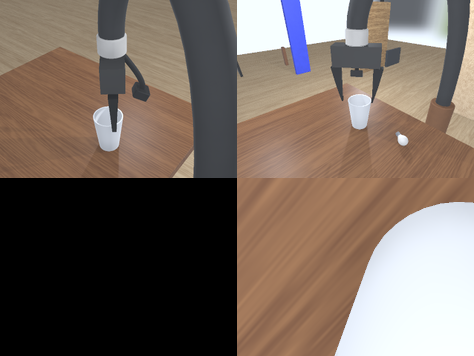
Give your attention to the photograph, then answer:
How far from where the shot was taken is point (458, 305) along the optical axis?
8.7 cm

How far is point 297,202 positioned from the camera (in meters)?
0.157

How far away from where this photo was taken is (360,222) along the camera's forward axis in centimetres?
15.8

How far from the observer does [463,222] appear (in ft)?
0.435

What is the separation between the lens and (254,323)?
0.570 ft

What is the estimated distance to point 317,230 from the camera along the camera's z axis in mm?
160

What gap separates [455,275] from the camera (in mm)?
100

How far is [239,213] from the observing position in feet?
0.522

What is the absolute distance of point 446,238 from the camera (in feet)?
0.402
